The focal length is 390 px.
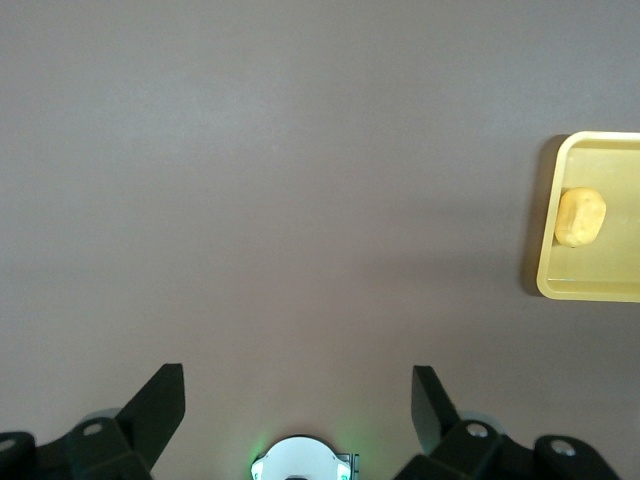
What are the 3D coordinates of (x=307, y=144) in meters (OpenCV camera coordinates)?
(-0.024, -0.154, 0.600)

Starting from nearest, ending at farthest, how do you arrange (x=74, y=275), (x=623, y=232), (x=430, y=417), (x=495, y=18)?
(x=430, y=417) → (x=495, y=18) → (x=623, y=232) → (x=74, y=275)

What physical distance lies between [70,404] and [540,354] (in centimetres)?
85.5

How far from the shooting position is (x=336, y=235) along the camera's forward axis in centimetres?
62.9

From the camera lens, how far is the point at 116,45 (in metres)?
0.575

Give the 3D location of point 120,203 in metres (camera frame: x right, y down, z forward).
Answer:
(-0.331, -0.067, 0.630)

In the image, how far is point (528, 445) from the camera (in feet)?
2.268

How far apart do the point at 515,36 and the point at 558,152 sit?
0.590 feet

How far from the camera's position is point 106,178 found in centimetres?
62.2

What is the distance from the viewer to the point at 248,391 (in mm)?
698

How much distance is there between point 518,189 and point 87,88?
685 millimetres

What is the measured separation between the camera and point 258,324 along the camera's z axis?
2.192ft

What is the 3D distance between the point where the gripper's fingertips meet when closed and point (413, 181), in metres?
0.494

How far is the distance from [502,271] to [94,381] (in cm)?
74.7

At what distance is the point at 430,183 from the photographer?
23.85 inches

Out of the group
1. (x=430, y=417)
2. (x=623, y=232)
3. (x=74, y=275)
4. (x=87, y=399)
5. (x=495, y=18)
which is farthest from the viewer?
(x=87, y=399)

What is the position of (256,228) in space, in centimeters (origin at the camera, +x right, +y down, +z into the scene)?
(-10.8, -2.6, 63.1)

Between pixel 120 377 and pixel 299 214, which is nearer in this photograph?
pixel 299 214

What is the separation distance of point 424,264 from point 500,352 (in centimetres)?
20.8

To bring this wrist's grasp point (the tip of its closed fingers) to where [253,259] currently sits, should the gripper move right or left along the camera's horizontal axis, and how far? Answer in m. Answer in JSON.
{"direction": "left", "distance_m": 0.105}

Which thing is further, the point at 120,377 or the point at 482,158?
the point at 120,377

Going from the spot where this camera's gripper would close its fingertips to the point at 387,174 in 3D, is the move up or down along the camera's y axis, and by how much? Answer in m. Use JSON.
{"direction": "up", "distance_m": 0.171}

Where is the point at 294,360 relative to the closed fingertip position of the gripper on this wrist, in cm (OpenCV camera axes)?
(-4.0, 14.2, 51.6)

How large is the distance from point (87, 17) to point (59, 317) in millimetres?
492

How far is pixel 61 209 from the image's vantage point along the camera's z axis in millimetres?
636

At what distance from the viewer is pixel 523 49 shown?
0.558 meters

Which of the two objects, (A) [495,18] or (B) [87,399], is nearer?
(A) [495,18]
